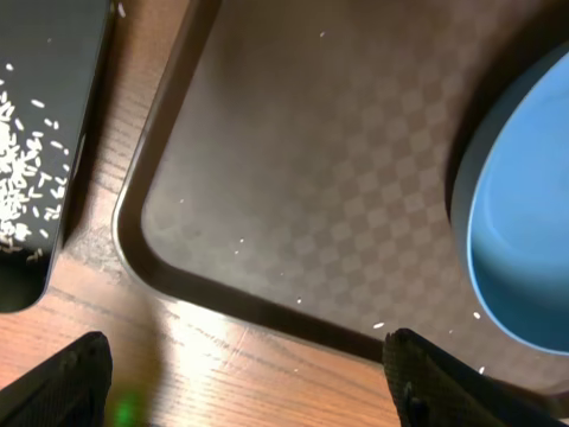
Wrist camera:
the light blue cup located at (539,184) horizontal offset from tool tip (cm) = right 19.1
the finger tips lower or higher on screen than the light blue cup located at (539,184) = lower
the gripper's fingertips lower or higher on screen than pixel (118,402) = higher
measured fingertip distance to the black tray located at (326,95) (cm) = 16.6
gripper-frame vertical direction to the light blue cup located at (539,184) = down
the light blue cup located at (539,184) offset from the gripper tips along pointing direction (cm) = 16.3
